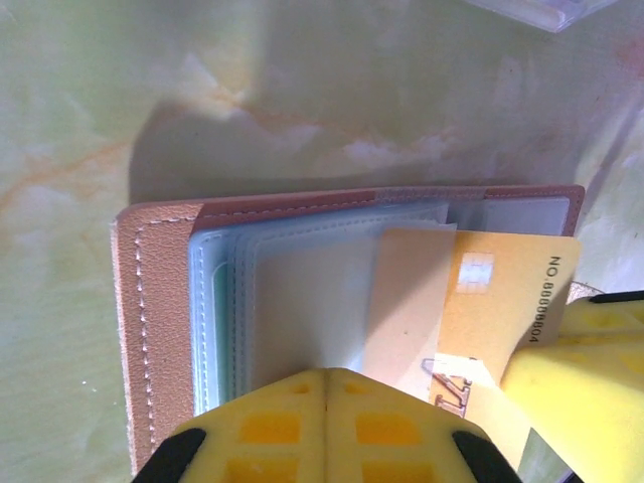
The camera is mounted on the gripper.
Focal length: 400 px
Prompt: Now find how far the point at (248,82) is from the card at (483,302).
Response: Roughly 3.1 inches.

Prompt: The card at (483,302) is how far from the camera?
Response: Roughly 4.0 inches.

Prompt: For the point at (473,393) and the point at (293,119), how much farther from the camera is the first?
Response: Roughly 1.2 inches.

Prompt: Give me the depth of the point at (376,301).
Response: Roughly 3.8 inches.

